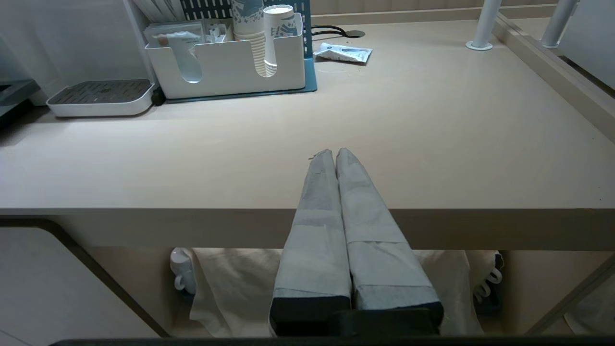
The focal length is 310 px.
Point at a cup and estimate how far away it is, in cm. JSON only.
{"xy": [280, 25], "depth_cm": 54.8}
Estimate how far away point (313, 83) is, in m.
0.63
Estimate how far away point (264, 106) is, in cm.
58.9
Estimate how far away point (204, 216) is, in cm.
42.1
